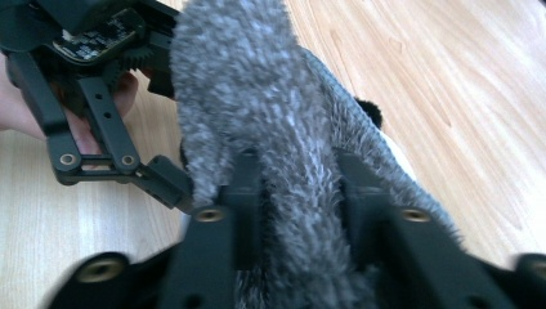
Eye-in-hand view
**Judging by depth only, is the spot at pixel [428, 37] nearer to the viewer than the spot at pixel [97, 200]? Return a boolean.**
False

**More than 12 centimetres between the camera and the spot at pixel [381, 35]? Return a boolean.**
True

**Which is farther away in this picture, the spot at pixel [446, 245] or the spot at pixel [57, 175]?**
Probably the spot at pixel [57, 175].

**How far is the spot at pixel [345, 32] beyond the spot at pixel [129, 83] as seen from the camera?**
11.5 centimetres more distance.

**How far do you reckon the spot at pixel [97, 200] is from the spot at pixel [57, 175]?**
13.0 centimetres or so.

